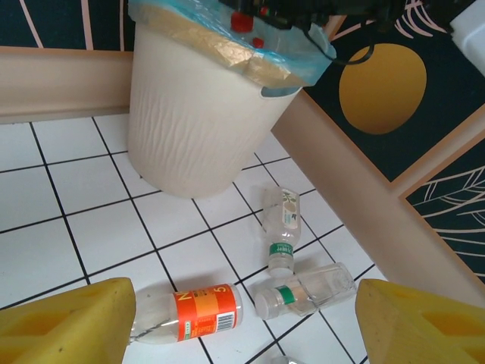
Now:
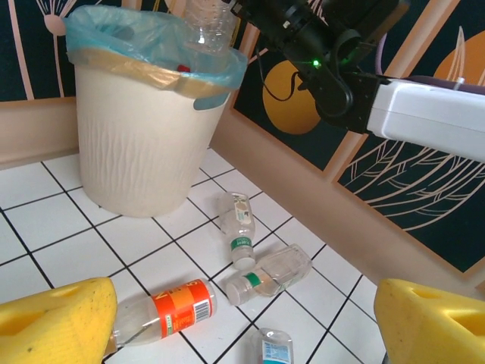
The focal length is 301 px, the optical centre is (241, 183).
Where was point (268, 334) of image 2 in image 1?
[291, 363]
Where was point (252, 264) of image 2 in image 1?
[289, 275]
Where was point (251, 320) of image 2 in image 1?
[276, 338]
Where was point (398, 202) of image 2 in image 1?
[477, 241]
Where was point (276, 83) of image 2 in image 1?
[359, 69]
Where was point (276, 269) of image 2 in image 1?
[314, 288]
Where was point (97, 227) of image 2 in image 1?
[134, 199]
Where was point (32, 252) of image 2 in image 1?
[66, 216]
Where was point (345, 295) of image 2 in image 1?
hidden
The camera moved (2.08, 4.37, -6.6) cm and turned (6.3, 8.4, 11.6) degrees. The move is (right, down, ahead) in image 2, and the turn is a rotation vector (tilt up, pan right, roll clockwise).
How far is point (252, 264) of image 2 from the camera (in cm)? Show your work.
Match in image 1: (289, 275)
Lens distortion: small
Corrected for the turn = (289, 275) rotated by (-6.3, -8.4, -11.6) degrees = (267, 303)
Parallax in y = 303 - 264 = 39 px
Pixels from centre = 303 - 183 = 120 px
Depth = (focal length · move down - pixels from centre · move ahead) / parallax = (301 · 4.37 - 120 · (-6.6)) / 39 = (1315.37 - (-792)) / 39 = 2107.37 / 39 = 54.0 cm
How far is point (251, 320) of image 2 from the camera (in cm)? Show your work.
Match in image 1: (276, 338)
Lens distortion: small
Corrected for the turn = (276, 338) rotated by (-6.3, -8.4, -11.6) degrees = (268, 373)
Parallax in y = 373 - 320 = 53 px
Pixels from centre = 373 - 183 = 190 px
Depth = (focal length · move down - pixels from centre · move ahead) / parallax = (301 · 4.37 - 190 · (-6.6)) / 53 = (1315.37 - (-1254)) / 53 = 2569.37 / 53 = 48.5 cm
